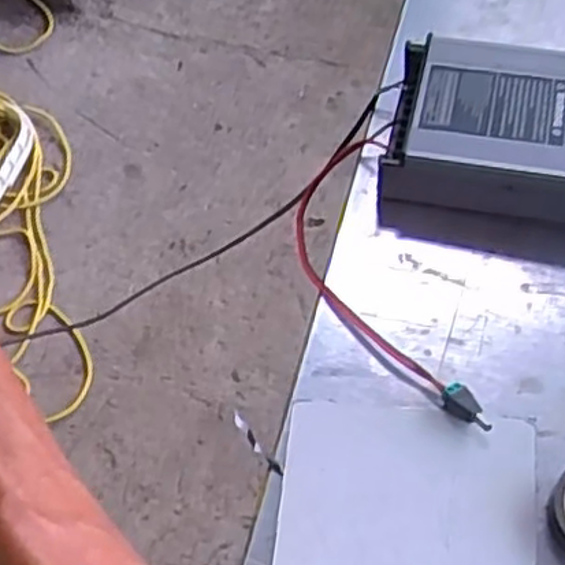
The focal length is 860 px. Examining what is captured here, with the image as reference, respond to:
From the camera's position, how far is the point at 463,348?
509 mm

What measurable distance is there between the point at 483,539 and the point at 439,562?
0.03 m

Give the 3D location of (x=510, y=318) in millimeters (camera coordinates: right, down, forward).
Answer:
(140, 22, 517)

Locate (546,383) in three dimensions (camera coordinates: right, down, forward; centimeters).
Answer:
(15.5, 6.0, 49.4)

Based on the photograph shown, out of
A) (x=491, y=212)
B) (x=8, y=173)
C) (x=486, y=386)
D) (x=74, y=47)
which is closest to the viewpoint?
(x=486, y=386)

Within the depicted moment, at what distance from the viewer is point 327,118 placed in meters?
1.60

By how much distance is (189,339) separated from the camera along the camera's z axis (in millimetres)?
1397

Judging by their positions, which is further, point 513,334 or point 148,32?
point 148,32

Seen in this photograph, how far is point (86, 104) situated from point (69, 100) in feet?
0.12

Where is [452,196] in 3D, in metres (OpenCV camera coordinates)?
(0.108, -0.055, 0.544)

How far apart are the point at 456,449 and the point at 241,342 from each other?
0.92m

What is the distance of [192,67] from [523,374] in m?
1.33

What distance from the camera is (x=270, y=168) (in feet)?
5.06

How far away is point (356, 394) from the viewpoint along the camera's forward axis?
0.49m

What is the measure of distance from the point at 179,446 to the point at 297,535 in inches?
34.34

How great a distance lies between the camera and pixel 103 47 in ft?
5.58

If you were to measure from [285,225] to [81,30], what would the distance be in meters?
0.60

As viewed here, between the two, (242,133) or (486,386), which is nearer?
(486,386)

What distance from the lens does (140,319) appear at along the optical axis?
1.40m

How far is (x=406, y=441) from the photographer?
474 mm

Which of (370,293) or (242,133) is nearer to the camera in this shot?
(370,293)

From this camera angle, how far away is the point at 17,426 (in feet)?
0.97

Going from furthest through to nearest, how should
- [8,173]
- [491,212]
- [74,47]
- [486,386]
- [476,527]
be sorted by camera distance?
1. [74,47]
2. [8,173]
3. [491,212]
4. [486,386]
5. [476,527]
